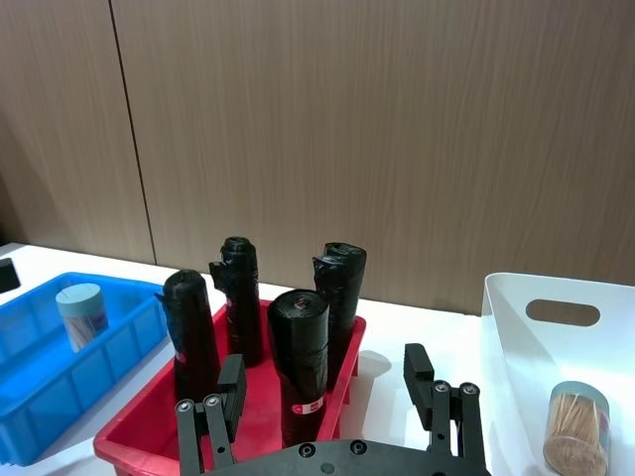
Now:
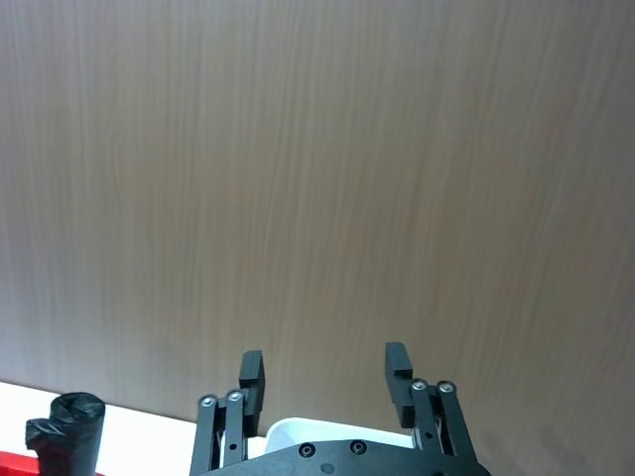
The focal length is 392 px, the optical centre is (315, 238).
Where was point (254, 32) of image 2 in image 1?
out of view
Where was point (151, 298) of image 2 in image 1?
[349, 192]
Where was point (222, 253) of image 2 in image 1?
[416, 142]
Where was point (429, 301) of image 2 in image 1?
[626, 165]
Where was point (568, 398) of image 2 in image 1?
out of view
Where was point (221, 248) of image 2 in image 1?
[415, 137]
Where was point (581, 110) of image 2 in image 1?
out of view
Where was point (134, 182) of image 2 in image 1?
[336, 87]
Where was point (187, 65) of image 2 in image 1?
out of view
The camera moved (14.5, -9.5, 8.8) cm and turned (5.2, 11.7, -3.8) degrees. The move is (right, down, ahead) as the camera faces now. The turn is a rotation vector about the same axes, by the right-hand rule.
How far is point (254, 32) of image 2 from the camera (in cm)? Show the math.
Same point in image 1: out of view, so can't triangulate
Estimated depth ≈ 40.1 cm
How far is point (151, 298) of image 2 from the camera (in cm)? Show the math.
Same point in image 1: (349, 192)
Lens distortion: small
With the camera's turn undone = (349, 192) rotated by (-5.2, -11.7, 3.8) degrees = (270, 227)
Shift in x = 270 - 151 = 119 px
Pixels from centre = 270 - 315 = -45 px
Depth = (focal length · move right - pixels from centre · move ahead) / shift = (392 · 14.5 - (-45) · 8.8) / 119 = (5684 - (-396)) / 119 = 6080 / 119 = 51.1 cm
